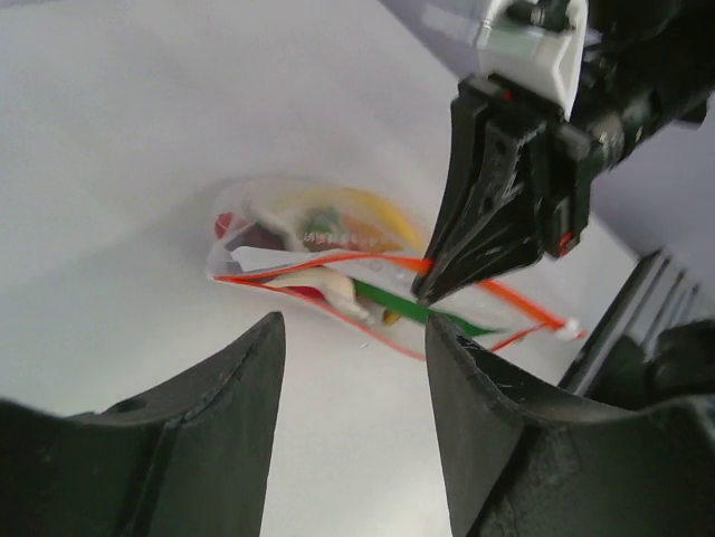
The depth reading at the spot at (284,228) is 37.8 cm.
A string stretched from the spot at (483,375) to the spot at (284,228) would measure 30.8 cm.
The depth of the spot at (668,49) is 22.3 cm.
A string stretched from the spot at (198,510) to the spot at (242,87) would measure 54.4 cm.
